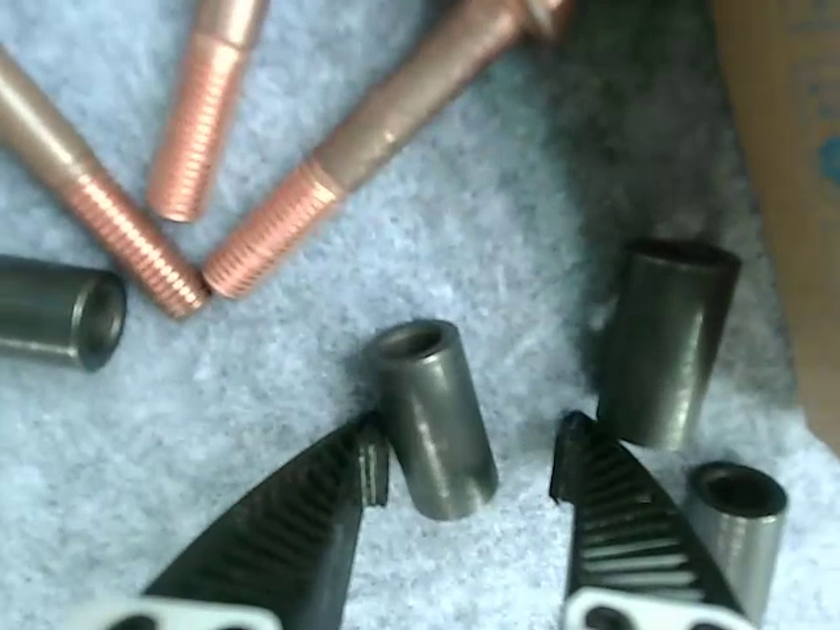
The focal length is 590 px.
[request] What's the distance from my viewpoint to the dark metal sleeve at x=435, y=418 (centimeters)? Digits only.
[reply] 10.0
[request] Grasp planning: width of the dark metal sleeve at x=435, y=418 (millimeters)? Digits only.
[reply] 17
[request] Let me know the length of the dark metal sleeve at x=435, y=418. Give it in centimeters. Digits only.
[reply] 3.7
